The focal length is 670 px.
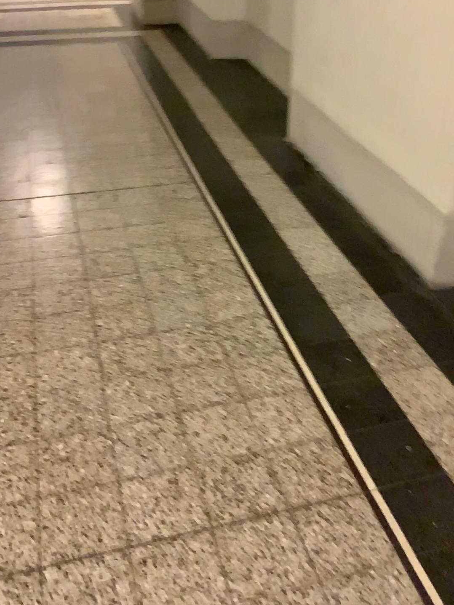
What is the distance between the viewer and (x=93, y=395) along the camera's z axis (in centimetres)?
205

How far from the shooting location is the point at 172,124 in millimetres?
4010

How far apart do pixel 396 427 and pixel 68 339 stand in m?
1.09

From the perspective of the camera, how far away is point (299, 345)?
227cm

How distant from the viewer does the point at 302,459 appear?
1.86 m

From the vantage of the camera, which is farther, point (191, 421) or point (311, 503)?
point (191, 421)

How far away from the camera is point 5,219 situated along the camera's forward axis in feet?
9.80

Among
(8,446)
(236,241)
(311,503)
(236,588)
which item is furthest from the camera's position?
(236,241)

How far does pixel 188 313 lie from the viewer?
7.91ft

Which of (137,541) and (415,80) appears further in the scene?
(415,80)

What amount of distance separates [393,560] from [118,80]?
3978 millimetres

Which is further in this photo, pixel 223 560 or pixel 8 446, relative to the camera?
pixel 8 446

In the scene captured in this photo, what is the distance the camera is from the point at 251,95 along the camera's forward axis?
4.49 m

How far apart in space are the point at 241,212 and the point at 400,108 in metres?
0.83

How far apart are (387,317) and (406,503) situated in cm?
81

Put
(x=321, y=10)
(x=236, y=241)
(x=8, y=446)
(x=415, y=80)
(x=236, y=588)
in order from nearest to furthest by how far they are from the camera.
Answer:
(x=236, y=588), (x=8, y=446), (x=415, y=80), (x=236, y=241), (x=321, y=10)

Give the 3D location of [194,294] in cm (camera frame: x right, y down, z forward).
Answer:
(-12, -3, 252)

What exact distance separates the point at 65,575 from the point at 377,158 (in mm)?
2087

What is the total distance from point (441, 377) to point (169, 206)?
152 centimetres

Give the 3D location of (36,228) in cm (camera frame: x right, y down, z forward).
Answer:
(-83, -32, 292)

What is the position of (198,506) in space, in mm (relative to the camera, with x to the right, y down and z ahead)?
(-73, 510, 1729)

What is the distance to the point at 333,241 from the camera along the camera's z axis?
284cm

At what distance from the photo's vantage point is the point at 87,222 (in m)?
2.97
